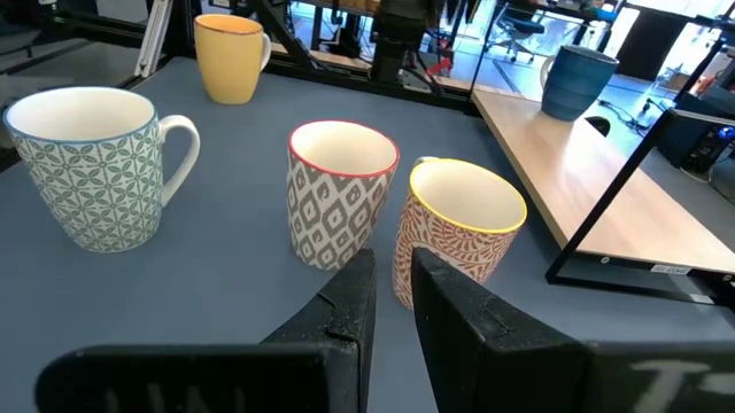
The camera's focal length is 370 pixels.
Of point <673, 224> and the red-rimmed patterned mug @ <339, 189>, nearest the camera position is the red-rimmed patterned mug @ <339, 189>.
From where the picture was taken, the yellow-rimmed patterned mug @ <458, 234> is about 22.8cm away.
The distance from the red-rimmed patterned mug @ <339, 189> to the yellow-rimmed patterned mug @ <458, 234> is 8.3cm.
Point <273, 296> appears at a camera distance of 28.4cm.
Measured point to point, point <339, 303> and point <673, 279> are 47.4cm apart.
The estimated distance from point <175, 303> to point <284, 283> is 7.8cm.
